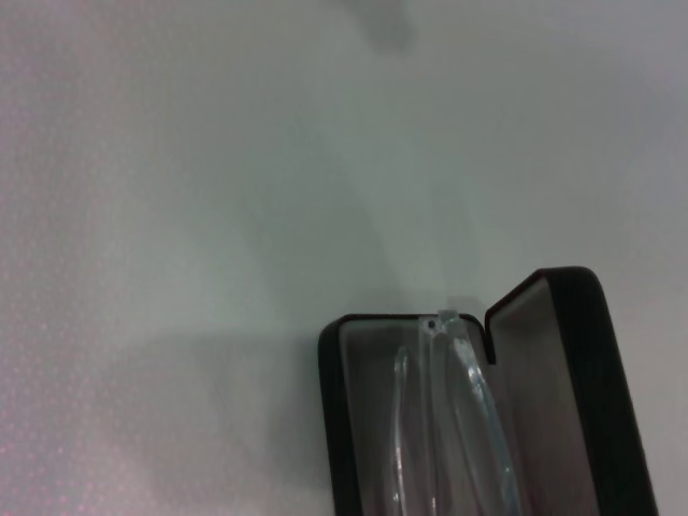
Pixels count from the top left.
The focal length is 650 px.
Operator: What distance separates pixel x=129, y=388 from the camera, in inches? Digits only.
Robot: 7.7
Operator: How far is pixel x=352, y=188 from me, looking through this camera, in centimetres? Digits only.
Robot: 25.4
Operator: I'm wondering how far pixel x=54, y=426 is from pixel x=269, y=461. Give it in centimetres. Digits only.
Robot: 6.4
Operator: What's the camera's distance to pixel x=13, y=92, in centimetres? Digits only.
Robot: 20.4
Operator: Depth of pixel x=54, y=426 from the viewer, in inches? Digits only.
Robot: 7.2
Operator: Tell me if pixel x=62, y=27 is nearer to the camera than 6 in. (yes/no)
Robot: No.
